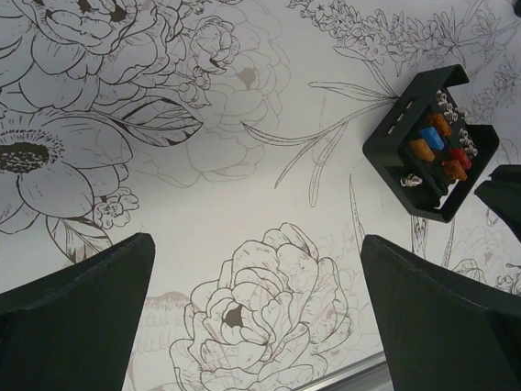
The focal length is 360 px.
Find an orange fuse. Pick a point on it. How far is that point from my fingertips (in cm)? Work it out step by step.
Where the fingertips would meet: pixel (245, 241), depth ≈ 15.0 cm
Orange fuse: pixel (420, 148), depth ≈ 25.1 cm
Forward = object depth − fingertip depth = 25.1 − 15.0 = 10.1 cm
Right of the fingertips ≈ 11.8 cm
Down from the fingertips ≈ -5.3 cm
Distance = √(forward² + right² + down²) = √(10.1² + 11.8² + (-5.3)²) = 16.4 cm
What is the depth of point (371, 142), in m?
0.261
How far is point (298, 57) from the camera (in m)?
0.233
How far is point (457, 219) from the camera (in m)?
0.330
